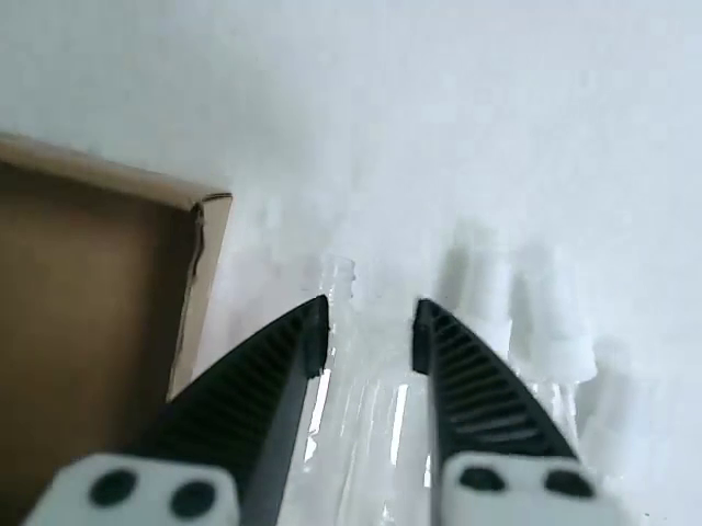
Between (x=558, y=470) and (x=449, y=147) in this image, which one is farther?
(x=449, y=147)

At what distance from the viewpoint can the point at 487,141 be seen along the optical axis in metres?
0.194

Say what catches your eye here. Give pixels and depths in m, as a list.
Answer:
- loose bottle (337, 281): 0.197 m

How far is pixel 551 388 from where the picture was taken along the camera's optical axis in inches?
8.12

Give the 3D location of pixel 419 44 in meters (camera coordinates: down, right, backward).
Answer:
(-0.080, 0.028, -0.188)

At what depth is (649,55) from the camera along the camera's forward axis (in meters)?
0.192

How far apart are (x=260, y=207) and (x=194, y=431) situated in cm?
11.4

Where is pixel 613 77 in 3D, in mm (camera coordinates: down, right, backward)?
(-69, 103, -193)

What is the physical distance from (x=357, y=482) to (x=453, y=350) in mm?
120

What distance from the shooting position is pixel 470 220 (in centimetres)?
19.7

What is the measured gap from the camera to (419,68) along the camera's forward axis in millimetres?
189

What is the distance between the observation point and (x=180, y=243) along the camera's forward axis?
187mm

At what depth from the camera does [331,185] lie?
0.193m

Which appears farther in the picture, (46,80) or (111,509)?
(46,80)

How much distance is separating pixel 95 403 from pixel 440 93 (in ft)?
0.584

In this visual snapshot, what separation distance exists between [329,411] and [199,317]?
6.9cm

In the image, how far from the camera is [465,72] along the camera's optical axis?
0.624 feet
